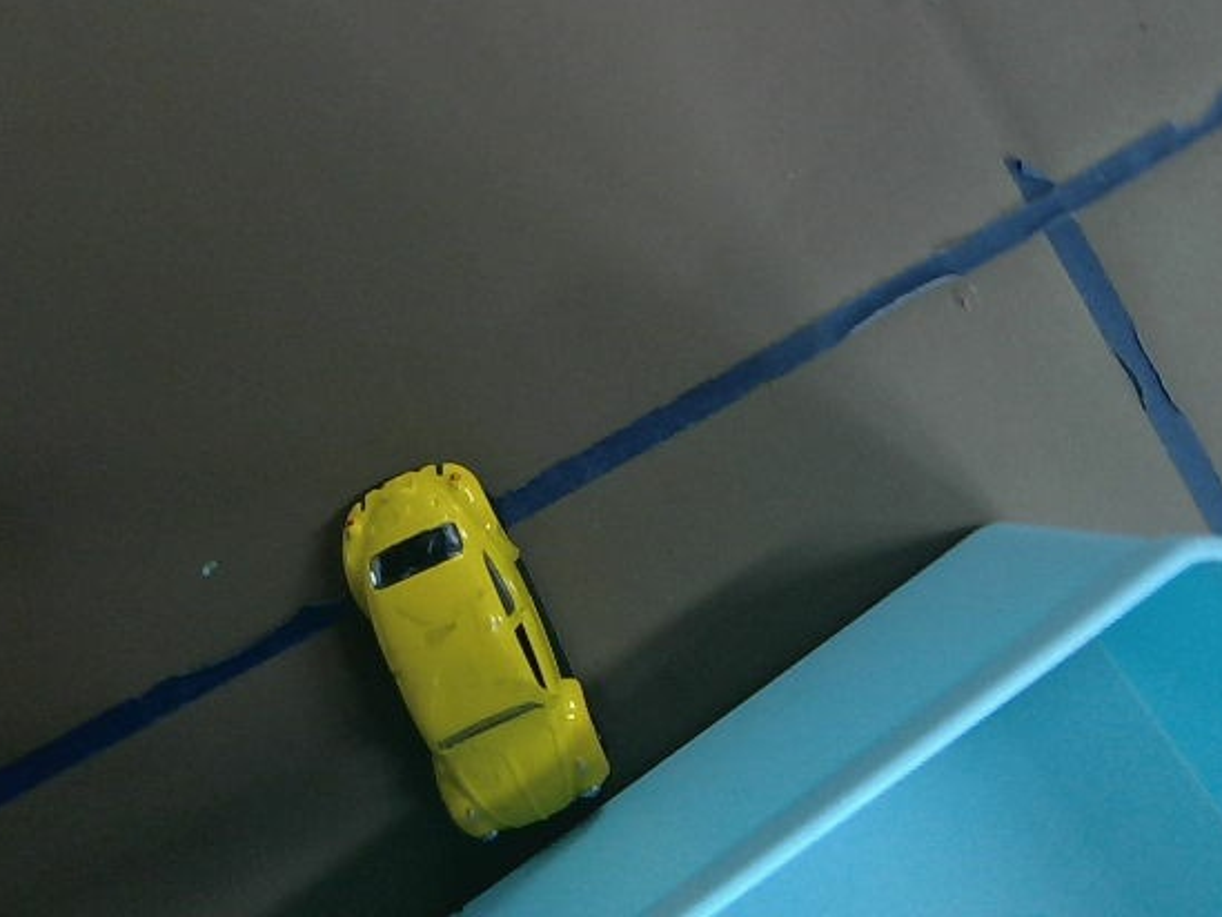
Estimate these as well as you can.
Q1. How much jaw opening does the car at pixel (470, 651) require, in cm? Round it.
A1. Somewhere near 4 cm.

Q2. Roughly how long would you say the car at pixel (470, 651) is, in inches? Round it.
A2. Looks like 4 in.

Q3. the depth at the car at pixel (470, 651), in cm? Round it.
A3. Roughly 27 cm from the viewpoint.

